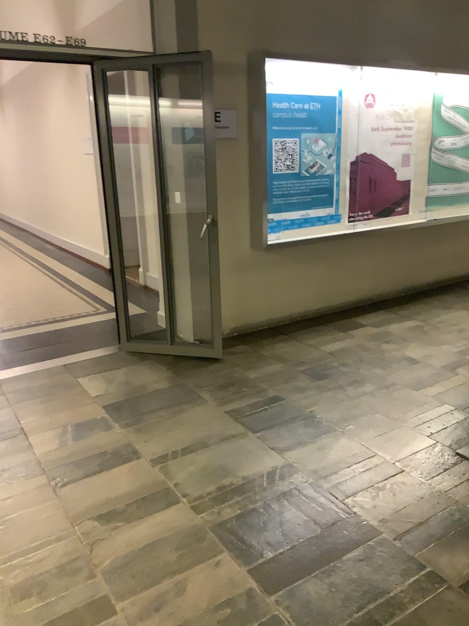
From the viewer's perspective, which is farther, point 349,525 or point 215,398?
point 215,398

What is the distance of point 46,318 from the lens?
4898 mm

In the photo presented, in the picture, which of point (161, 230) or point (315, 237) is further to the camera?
point (315, 237)

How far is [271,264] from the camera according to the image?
454 cm

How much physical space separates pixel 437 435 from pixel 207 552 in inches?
57.4

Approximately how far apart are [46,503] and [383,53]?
14.6 ft

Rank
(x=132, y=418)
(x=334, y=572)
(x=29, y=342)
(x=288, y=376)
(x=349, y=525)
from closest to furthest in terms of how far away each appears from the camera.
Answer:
1. (x=334, y=572)
2. (x=349, y=525)
3. (x=132, y=418)
4. (x=288, y=376)
5. (x=29, y=342)

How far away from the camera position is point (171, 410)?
3.17m

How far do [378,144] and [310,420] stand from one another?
9.62 feet

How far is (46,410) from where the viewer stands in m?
3.17

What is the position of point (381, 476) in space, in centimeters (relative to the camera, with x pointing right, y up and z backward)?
(70, -81, -247)

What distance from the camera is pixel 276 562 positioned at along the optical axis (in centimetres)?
197

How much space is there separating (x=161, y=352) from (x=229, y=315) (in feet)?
2.41

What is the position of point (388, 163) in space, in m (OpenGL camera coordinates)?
(1.45, 1.33, -4.88)

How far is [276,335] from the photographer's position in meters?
4.44

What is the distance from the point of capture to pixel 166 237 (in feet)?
14.0

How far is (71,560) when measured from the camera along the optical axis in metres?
2.01

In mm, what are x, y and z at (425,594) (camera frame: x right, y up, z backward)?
(667, -1002, -1812)

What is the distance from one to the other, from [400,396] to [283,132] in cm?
231

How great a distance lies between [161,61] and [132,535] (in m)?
2.89

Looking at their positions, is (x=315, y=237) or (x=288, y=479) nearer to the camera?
(x=288, y=479)

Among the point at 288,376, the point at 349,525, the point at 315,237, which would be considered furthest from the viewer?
the point at 315,237

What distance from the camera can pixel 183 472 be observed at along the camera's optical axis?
254 cm
